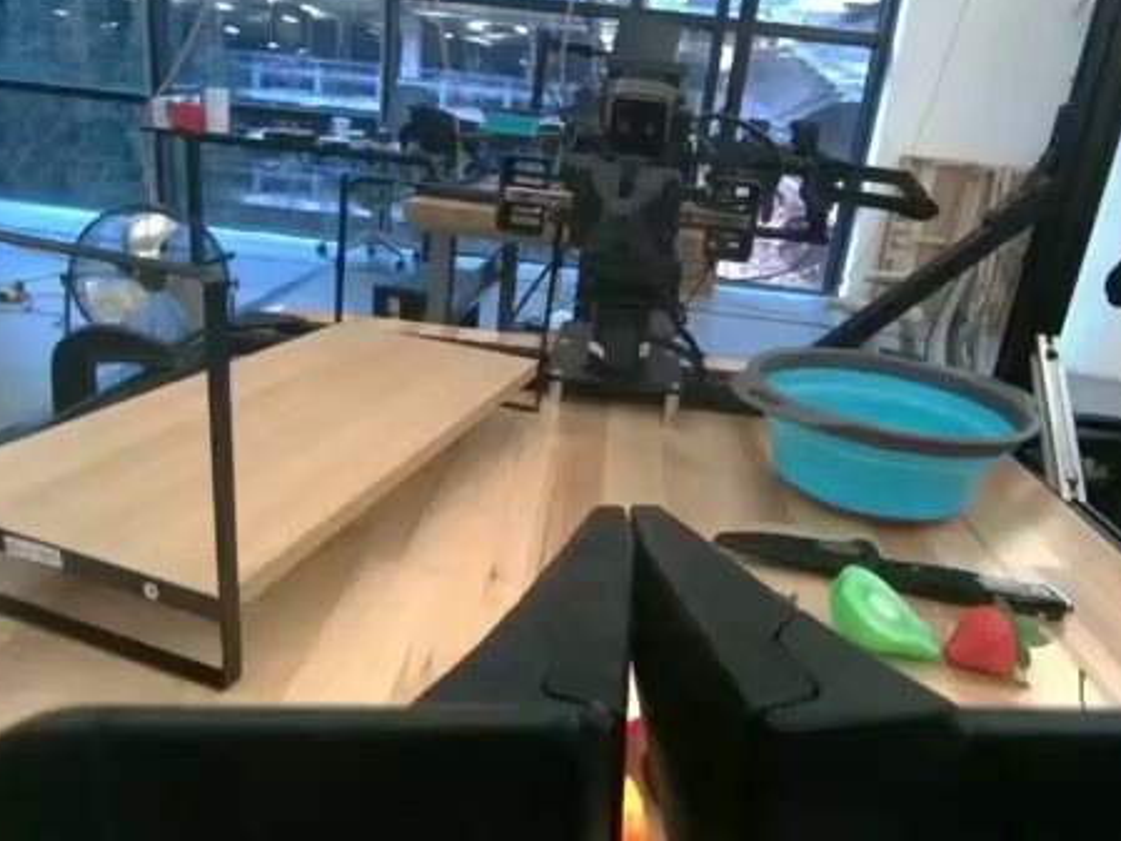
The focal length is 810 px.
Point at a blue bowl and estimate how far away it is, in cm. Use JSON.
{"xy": [872, 395], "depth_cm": 68.5}
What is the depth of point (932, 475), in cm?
54.5
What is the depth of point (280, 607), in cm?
41.3
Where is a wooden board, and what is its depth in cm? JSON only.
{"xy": [355, 395], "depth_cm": 57.5}
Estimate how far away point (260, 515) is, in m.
0.407
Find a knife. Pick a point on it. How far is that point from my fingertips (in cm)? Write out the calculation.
Where the fingertips would meet: at (640, 542), depth ≈ 11.0 cm
Knife: at (817, 555), depth ≈ 49.6 cm
Ahead = object depth - fingertip depth = 49.6 - 11.0 = 38.6 cm
Right of the fingertips ≈ 14.5 cm
Down from the fingertips ≈ 7.5 cm
Straight-line distance = sqrt(ahead^2 + right^2 + down^2) = sqrt(38.6^2 + 14.5^2 + 7.5^2) = 41.9 cm
